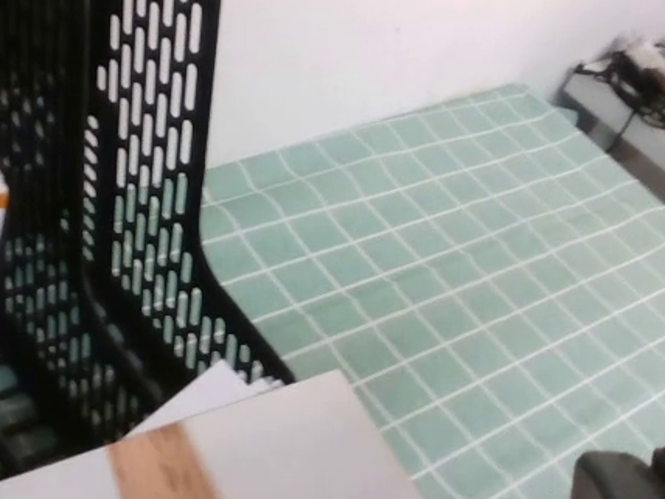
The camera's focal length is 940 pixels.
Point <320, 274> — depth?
That's 75.3 cm.

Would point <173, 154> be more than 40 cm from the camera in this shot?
Yes

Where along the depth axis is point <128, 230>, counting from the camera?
Maybe 56.4 cm.

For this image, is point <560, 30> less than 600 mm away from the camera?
No

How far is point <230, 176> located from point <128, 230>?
About 24.4 cm apart.

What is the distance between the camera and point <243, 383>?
Depth: 49.1 cm.

